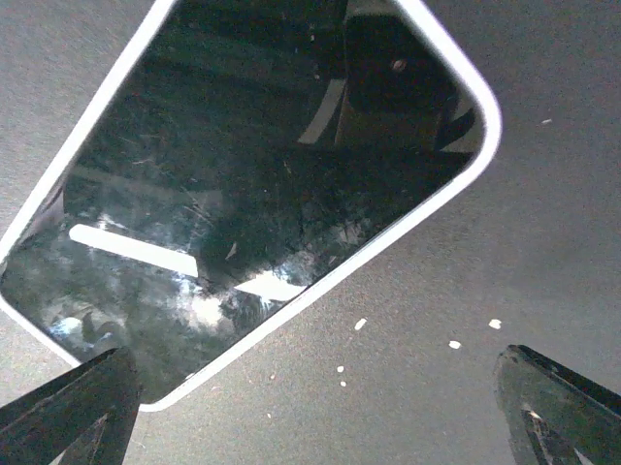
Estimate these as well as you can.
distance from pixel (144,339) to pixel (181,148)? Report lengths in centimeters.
6.9 cm or so.
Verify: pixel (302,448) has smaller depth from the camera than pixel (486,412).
no
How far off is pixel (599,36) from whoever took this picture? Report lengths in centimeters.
Estimated at 7.9 cm.
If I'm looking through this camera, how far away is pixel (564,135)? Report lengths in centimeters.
About 8.8 cm.
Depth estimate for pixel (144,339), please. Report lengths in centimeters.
Depth: 12.8 cm.
